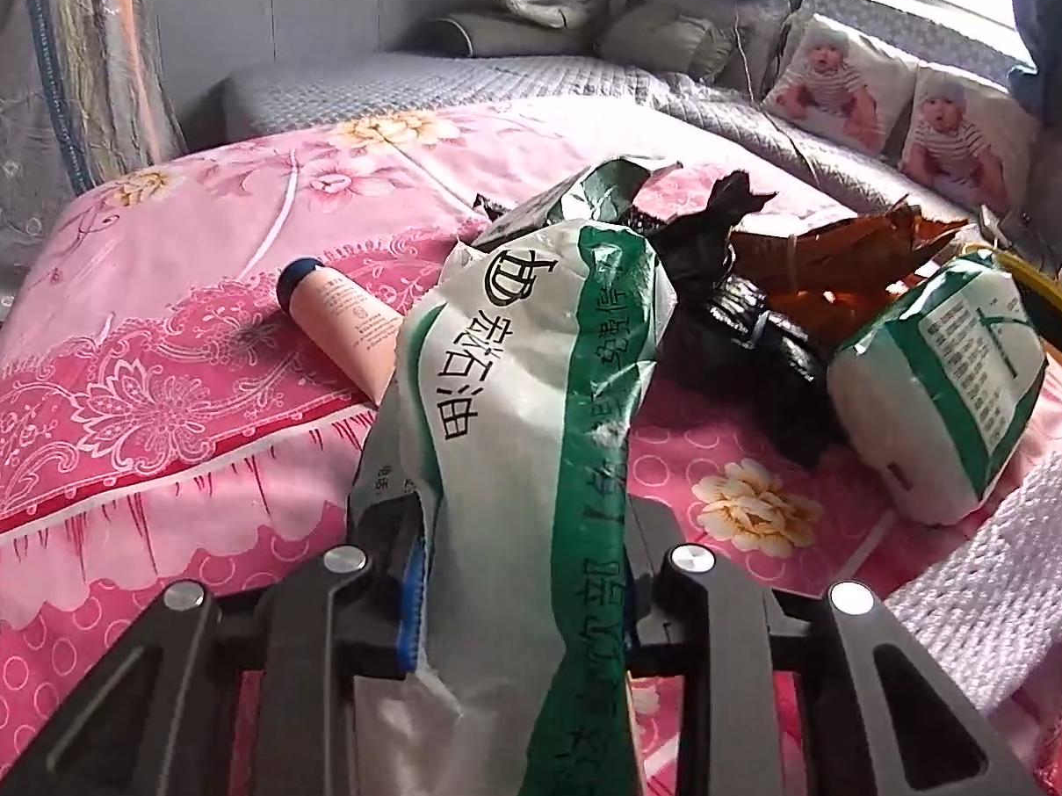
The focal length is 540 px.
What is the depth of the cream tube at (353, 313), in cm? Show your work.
Real size ≈ 3.7 cm
Edge pixels: (320, 347), (372, 295)
Size in pixels = √((372 - 320)² + (347 - 295)²) = 74 px
Depth = focal length · real size / size in pixels = 540 · 3.7 / 74 = 27.0 cm
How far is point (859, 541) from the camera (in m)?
0.169
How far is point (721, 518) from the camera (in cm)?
18.2
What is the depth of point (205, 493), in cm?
18.1
